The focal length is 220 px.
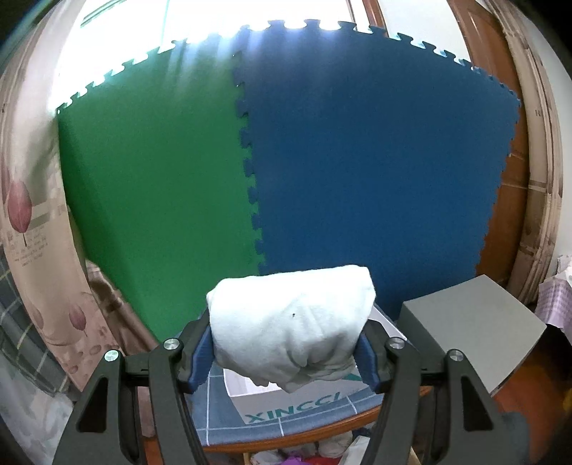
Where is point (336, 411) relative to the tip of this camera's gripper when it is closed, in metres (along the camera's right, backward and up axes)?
(0.089, -0.154, -0.251)

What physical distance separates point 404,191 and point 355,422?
1.929 feet

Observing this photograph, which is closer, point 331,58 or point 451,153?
point 331,58

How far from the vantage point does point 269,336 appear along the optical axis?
87 mm

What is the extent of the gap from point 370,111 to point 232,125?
13.03 inches

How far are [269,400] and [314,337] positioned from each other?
25.1 centimetres

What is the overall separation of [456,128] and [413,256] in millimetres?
455

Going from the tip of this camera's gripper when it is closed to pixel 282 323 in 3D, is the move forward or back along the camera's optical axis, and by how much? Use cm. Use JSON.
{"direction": "back", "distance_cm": 4.2}

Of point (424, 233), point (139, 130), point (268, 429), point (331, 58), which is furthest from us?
point (424, 233)

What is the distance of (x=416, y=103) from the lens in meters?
0.409

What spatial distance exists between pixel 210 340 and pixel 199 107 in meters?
0.516

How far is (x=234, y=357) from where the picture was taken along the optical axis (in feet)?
0.290

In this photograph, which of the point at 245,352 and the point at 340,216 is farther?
the point at 340,216

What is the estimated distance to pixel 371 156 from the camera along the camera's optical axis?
0.508 meters

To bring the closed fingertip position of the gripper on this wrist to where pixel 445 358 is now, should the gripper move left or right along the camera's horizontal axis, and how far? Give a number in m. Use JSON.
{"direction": "right", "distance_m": 0.066}

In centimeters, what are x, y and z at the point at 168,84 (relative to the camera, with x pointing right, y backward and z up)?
(-28.3, -37.6, 38.6)

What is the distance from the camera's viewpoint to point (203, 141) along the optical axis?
463 millimetres

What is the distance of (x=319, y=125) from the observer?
45.8 cm

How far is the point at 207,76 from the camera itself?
0.378 meters

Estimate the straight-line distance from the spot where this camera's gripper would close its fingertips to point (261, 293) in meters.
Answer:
0.036

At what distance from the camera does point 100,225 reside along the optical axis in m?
0.522

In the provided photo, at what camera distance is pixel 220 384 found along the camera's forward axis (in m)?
0.357

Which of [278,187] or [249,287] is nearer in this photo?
[249,287]

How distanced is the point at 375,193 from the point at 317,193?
167mm

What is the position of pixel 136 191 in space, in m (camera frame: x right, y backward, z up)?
(-0.414, -0.501, 0.143)

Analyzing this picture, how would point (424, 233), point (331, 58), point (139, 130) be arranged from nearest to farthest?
point (331, 58) < point (139, 130) < point (424, 233)

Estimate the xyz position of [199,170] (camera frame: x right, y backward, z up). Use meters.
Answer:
(-0.212, -0.500, 0.180)
